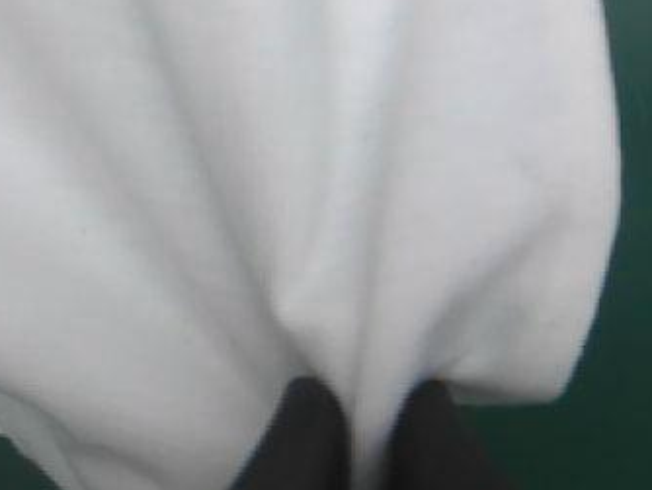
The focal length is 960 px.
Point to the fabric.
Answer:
(178, 67)

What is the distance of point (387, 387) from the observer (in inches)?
4.50

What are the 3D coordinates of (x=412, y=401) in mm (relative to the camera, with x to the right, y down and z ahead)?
(10, 18, 110)

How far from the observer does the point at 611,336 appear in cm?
17.3

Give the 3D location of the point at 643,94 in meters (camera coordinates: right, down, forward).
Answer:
(0.052, -0.025, 0.156)

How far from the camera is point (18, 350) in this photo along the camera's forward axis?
0.147m

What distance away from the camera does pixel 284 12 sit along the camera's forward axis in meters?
0.129

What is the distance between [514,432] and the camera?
183 millimetres

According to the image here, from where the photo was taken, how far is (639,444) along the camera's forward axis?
0.592ft

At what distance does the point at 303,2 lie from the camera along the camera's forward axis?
0.424ft

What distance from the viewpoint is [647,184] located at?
16.2 centimetres
